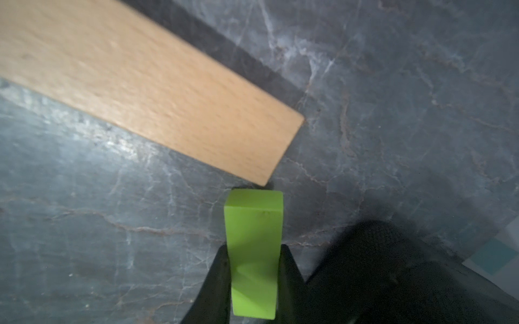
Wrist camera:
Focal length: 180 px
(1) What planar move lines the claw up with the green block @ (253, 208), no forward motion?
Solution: Left 0.1 cm, up 3.6 cm
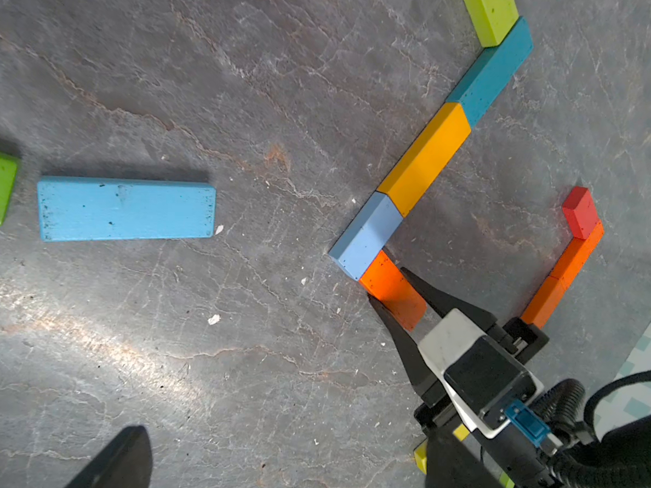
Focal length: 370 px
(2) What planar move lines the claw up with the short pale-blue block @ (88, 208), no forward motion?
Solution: Left 9.9 cm, up 1.8 cm
